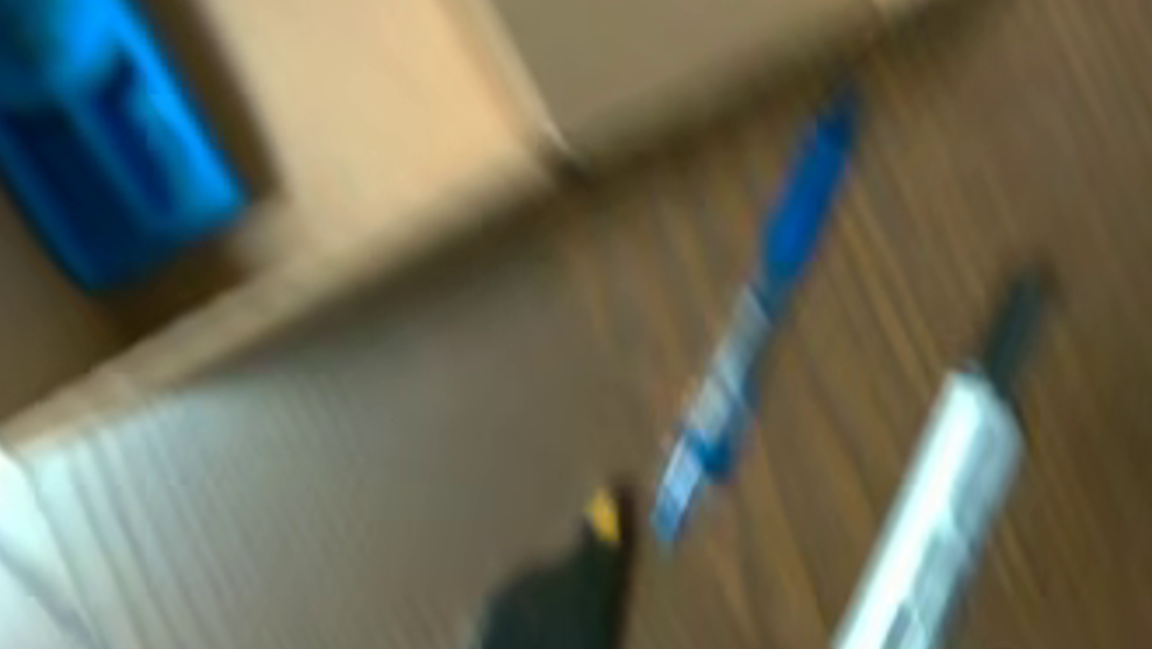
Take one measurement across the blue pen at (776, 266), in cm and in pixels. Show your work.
Actual size ≈ 14.8 cm
Edges: (666, 548), (845, 90)
Size in the image = √((845 - 666)² + (548 - 90)²) = 492 px
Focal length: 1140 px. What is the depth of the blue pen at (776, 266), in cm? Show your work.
Depth = focal length × actual size / size in the image = 1140 × 14.8 / 492 = 34.3 cm
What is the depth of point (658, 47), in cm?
26.1
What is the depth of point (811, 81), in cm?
33.8
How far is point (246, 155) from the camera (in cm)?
33.5
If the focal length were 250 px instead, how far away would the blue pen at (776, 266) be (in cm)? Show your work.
Depth = focal length × actual size / size in the image = 250 × 14.8 / 492 = 7.5 cm
